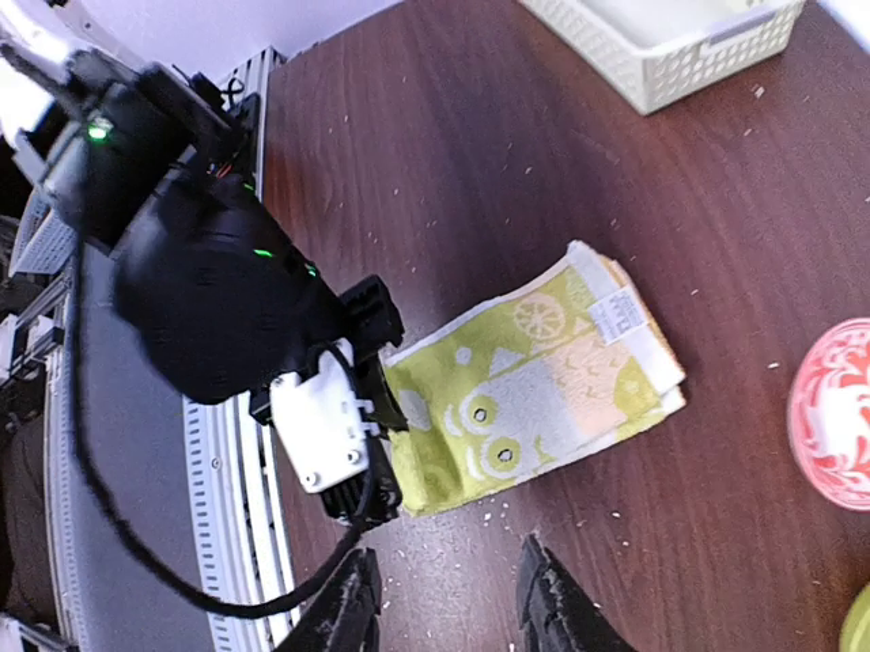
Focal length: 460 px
(1) Which side of the image has the basket at [659, 50] in it, right or left?
A. right
B. left
Solution: A.
(2) If I draw an arrow from the gripper to the white care label at [617, 315], does it point right or left?
A. right
B. left
Solution: A.
